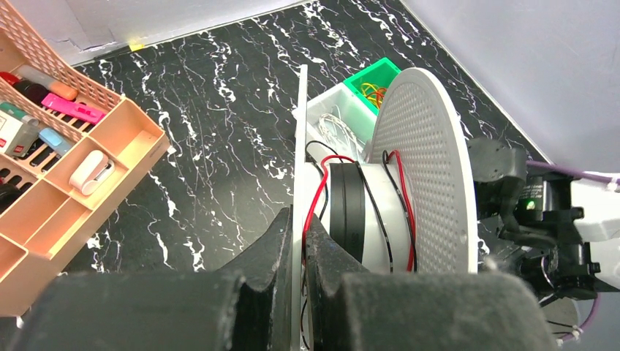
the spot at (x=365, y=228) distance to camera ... 16.8 centimeters.
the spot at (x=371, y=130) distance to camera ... 57.5 centimeters.
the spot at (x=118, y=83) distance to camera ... 60.6 centimeters.
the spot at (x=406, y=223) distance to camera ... 16.8 centimeters.
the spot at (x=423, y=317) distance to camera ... 3.1 centimeters.
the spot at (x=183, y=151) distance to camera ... 56.5 centimeters.
